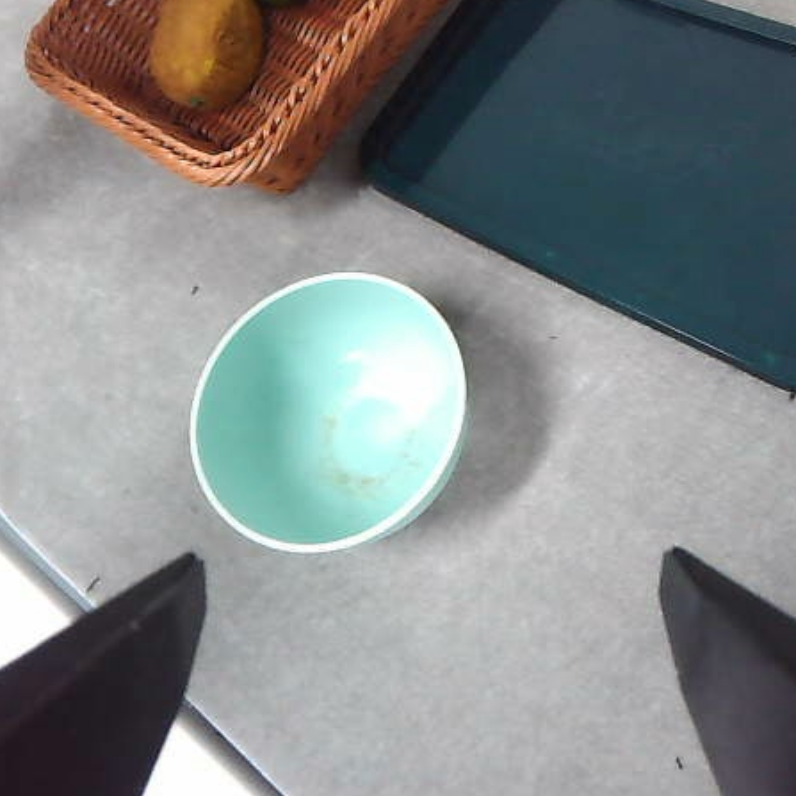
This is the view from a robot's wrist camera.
Operator: gripper to the dark tray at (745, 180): go left or go right?
Robot: right
Operator: Say how the jaws should travel, in their own frame, to arrive at the wicker basket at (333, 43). (in centimeters) Count right and up and forward as positive.
Robot: (-4.8, 8.5, 31.7)
Operator: Please report the distance between the lens and the mint-teal bowl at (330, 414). (in centimeters)
Robot: 38.7
Operator: how far is the mint-teal bowl off the gripper centerline, left or right? (in centimeters) Count right as positive.
Robot: -5.0
Operator: Project the fingertip-to-dark tray vector onto the approach axis: how long is it? (in centimeters)
Robot: 27.3
Operator: Gripper-frame vertical error to the dark tray? (in centimeters) Count up as positive.
Robot: 2.6
